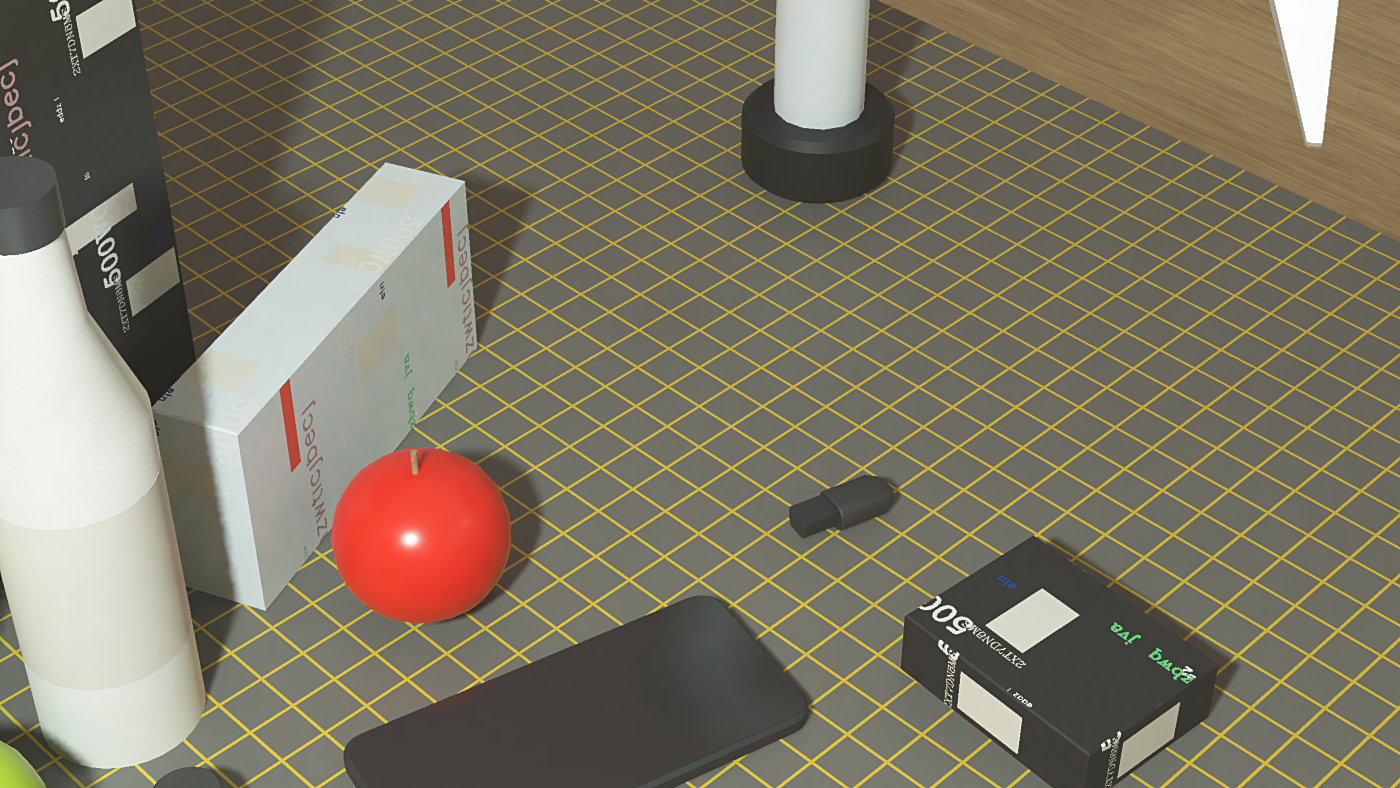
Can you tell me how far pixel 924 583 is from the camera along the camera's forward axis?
897mm

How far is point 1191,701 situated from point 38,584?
1.331 ft

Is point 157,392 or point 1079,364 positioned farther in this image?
point 1079,364

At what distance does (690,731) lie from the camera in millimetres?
824

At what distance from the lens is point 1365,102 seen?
9.662ft

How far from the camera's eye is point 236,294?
1.048 metres

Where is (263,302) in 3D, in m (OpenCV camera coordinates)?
(-0.170, -0.036, 0.892)

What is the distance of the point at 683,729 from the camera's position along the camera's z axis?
0.825m

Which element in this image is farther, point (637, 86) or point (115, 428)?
point (637, 86)

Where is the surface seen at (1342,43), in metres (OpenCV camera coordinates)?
(0.861, -0.470, 3.064)

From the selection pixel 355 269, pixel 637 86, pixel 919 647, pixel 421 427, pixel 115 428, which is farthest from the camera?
pixel 637 86

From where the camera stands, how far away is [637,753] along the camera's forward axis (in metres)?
0.816

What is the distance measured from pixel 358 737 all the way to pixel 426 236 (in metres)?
0.222

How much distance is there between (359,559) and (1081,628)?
0.876 ft

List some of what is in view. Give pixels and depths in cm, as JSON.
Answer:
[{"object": "phone", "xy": [598, 713], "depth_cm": 83.1}]

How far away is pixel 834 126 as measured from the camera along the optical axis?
3.591 feet

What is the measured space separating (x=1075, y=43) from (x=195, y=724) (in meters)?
2.403

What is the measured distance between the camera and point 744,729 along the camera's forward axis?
82.5 centimetres
